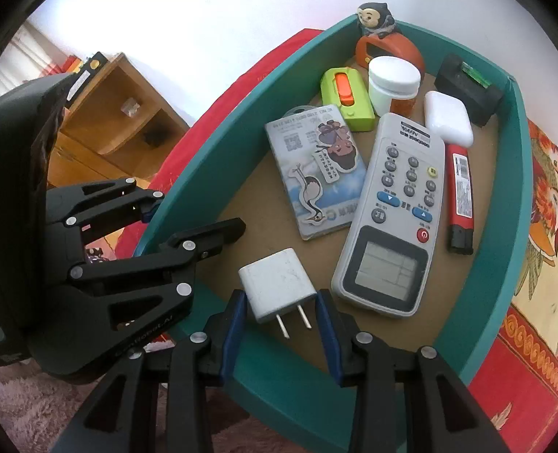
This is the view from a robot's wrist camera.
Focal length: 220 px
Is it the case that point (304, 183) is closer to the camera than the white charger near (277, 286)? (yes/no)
No
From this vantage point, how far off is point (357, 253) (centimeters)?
11.2 cm
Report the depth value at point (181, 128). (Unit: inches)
39.4 in
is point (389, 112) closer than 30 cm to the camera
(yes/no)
Yes
